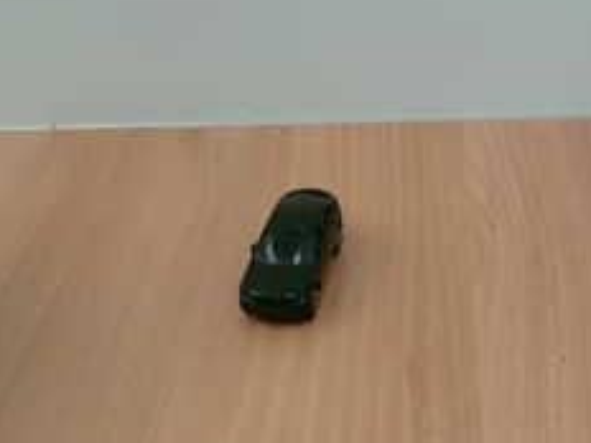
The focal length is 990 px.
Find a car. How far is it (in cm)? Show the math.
Pixel: (304, 238)
Opposite edges: (257, 241), (328, 269)
Apparent span = sqrt((328 - 257)**2 + (269 - 241)**2) = 76 px
Real span ~ 2.9 cm
Distance from the camera = focal length * real span / apparent span = 990 * 2.9 / 76 = 37.8 cm
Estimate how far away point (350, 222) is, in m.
0.412
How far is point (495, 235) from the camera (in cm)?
40.1
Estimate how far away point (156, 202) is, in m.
0.430
